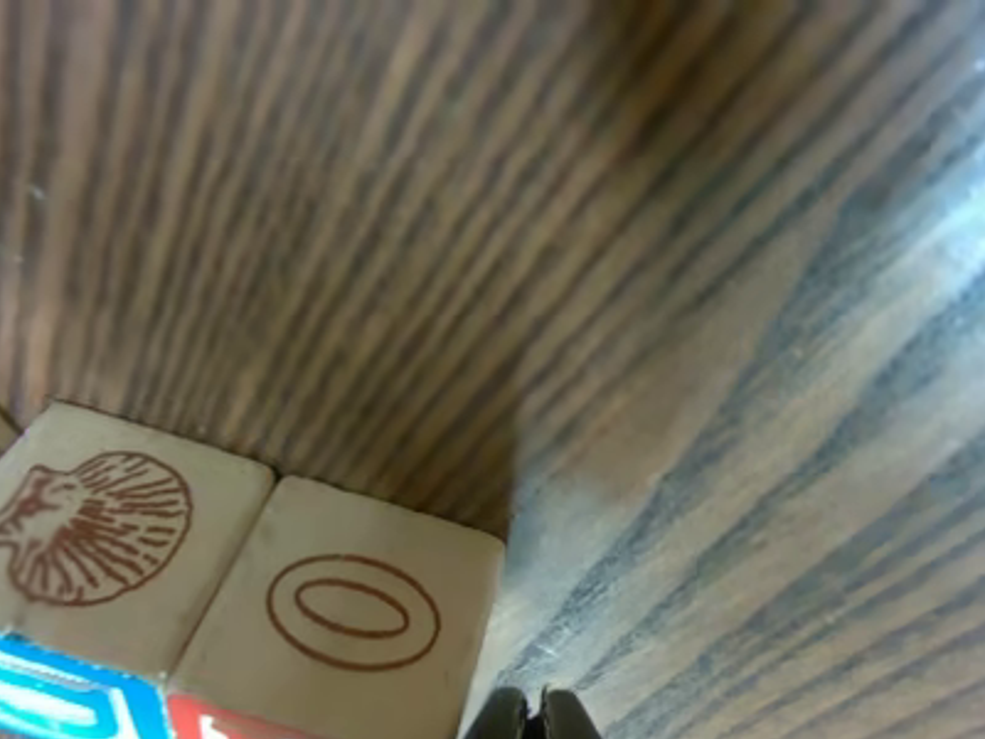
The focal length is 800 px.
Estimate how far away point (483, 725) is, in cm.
8.1
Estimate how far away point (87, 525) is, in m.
0.088
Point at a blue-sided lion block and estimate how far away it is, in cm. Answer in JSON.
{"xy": [48, 604], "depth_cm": 8.1}
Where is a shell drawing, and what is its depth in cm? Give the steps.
Pixel: (89, 525)
Edge pixels: (22, 593), (156, 459)
Apparent size = √((156 - 22)² + (593 - 459)²) = 190 px
Actual size ≈ 2.0 cm
Depth = focal length × actual size / apparent size = 800 × 2.0 / 190 = 8.4 cm
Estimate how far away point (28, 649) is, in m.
0.079
